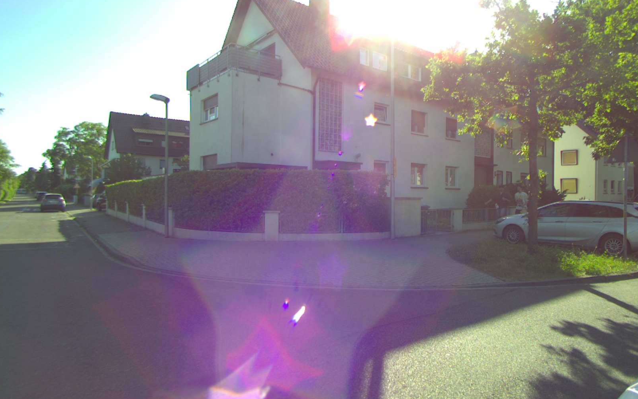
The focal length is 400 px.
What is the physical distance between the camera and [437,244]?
11.1 meters

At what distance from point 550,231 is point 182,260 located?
10.4 m

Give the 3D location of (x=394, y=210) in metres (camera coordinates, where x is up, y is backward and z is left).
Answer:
(-0.33, -12.54, -2.39)

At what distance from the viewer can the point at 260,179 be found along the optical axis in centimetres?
1188

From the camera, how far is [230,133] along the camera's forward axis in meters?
17.3

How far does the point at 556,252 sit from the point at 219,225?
9.15m

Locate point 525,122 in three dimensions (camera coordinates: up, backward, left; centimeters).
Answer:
(202, -1066, -560)

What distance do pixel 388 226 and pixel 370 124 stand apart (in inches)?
289

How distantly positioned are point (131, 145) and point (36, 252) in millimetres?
44216

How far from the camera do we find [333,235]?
11982 millimetres

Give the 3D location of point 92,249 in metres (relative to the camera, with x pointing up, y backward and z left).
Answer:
(-1.34, -11.03, 6.28)

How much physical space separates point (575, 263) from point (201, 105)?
17608 mm

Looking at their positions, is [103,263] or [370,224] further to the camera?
[370,224]

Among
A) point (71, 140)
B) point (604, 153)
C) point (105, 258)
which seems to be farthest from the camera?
point (71, 140)

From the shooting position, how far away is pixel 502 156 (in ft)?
88.4

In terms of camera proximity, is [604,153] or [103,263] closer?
[103,263]

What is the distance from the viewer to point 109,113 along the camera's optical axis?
5368 centimetres

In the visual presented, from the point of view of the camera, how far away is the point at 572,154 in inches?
1570

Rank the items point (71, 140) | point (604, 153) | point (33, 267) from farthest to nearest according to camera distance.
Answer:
point (71, 140), point (604, 153), point (33, 267)

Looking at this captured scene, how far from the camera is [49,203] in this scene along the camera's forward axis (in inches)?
1339

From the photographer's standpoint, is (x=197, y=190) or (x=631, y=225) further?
(x=197, y=190)

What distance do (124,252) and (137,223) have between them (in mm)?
9701

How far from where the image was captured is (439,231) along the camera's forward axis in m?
14.4
